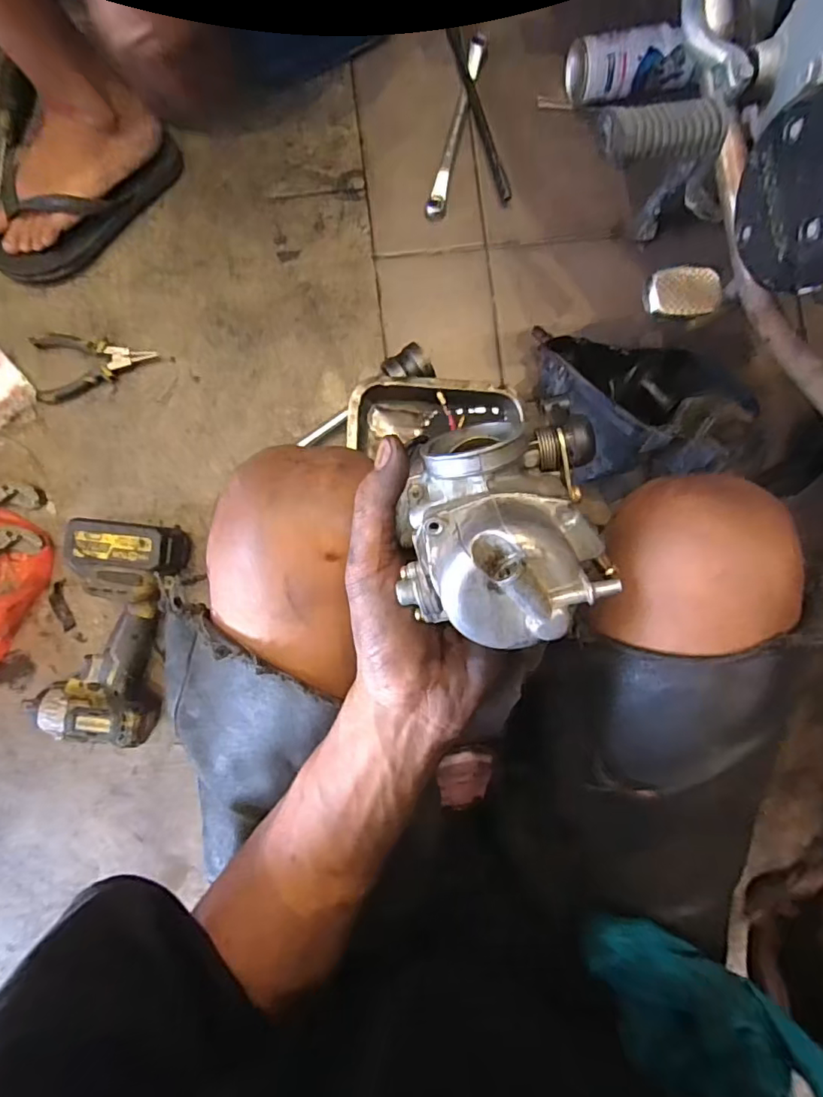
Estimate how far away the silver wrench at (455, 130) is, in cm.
72.7
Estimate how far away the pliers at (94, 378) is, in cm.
69.5
